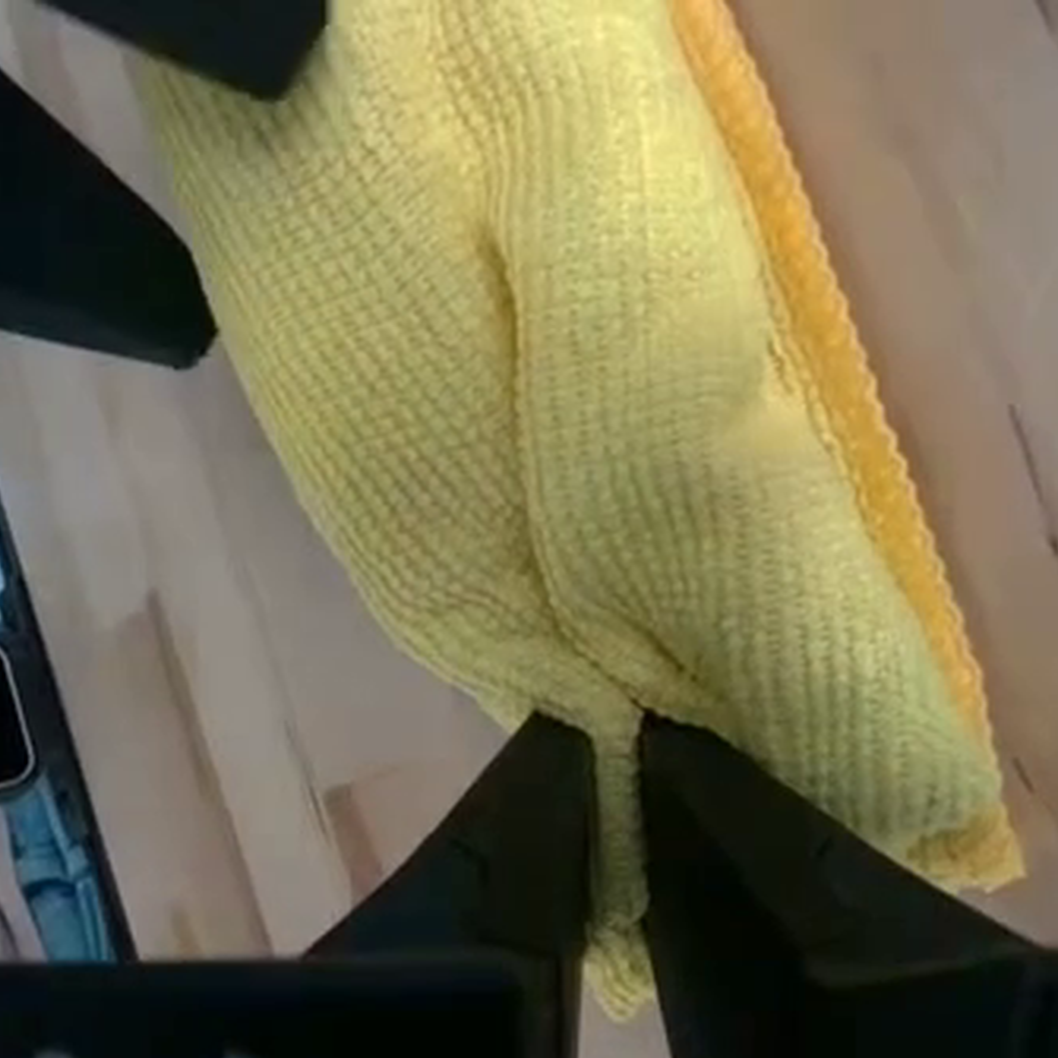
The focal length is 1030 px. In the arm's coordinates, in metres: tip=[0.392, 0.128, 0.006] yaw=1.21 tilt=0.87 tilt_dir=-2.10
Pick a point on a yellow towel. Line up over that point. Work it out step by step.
Yellow towel: at (525, 298)
Spot straight below the gripper: (701, 712)
Offset right in the picture ≈ -0.005 m
Offset up in the picture ≈ 0.046 m
Picture right, in the arm's axes = (cos(yaw), sin(yaw)) = (cos(1.21), sin(1.21)) = (0.353, 0.936)
Picture up, in the arm's axes = (-sin(yaw), cos(yaw)) = (-0.936, 0.353)
Move = offset right · picture right + offset up · picture up = -0.005 · (0.353, 0.936) + 0.046 · (-0.936, 0.353) = (-0.045, 0.012) m
Target = tip + move = (0.392, 0.128) + (-0.045, 0.012) = (0.347, 0.140) m
Length of the move = √((-0.045)² + 0.012²) = 0.047 m
Lined up before the move (within 0.02 m)? 0.047 ≥ 0.02, so no
